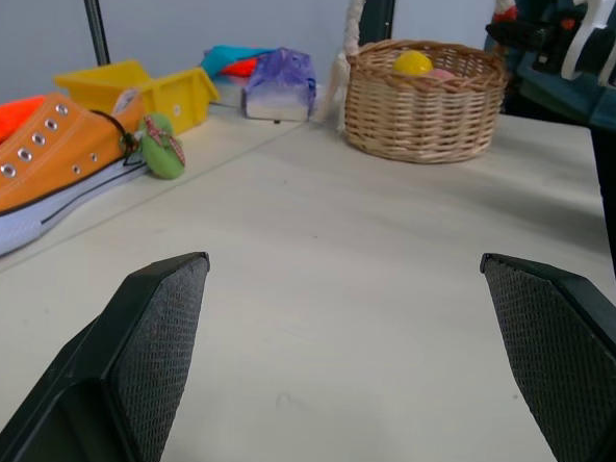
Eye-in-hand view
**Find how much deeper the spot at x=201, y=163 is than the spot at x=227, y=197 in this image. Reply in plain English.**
The spot at x=201, y=163 is farther from the camera than the spot at x=227, y=197 by 6.5cm.

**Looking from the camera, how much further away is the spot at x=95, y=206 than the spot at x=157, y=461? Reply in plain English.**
The spot at x=95, y=206 is more remote from the camera than the spot at x=157, y=461 by 29.0cm.

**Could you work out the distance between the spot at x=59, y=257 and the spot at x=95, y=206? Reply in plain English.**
The distance of the spot at x=59, y=257 from the spot at x=95, y=206 is about 7.7cm.

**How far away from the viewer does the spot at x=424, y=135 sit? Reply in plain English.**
Seen from the camera, the spot at x=424, y=135 lies at a depth of 45.9cm.

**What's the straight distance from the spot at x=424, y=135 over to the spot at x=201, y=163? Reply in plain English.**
As the crow flies, the spot at x=424, y=135 to the spot at x=201, y=163 is 24.9cm.

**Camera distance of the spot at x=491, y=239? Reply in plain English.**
Relative to the camera, the spot at x=491, y=239 sits at a depth of 34.1cm.

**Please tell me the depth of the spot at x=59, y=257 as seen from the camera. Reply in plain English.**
From the lens, the spot at x=59, y=257 is about 29.6cm away.

